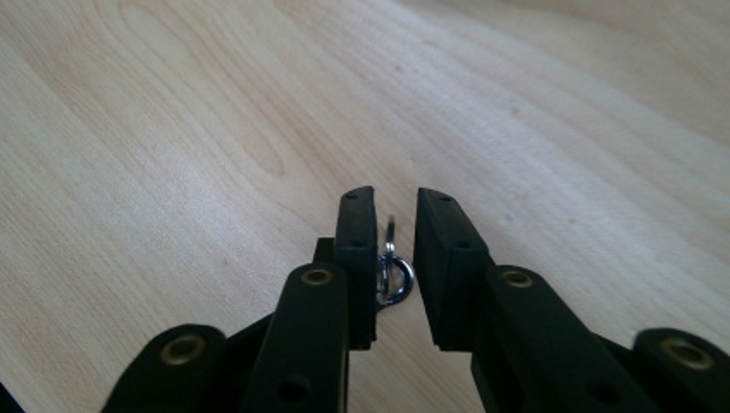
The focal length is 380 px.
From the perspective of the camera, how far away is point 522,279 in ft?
0.226

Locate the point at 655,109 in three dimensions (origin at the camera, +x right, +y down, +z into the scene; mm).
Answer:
(110, -37, 140)

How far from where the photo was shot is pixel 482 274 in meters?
0.072

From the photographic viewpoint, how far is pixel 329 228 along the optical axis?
14.2cm

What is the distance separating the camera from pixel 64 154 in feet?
0.500

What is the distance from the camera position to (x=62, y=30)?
0.159 m

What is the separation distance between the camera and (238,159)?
148 millimetres

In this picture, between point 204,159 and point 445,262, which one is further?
point 204,159

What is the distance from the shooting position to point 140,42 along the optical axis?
15.6 centimetres

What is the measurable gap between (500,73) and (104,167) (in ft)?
0.533

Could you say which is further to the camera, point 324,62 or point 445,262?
point 324,62

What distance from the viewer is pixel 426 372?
13.4 cm

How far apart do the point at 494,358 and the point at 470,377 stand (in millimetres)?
81

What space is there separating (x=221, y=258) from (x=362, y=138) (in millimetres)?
72

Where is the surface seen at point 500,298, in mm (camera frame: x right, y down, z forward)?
(23, 16, 63)

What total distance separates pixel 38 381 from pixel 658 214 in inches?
9.47

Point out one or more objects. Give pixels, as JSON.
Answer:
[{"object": "metal keyring", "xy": [391, 276]}]

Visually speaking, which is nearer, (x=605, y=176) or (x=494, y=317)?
(x=494, y=317)
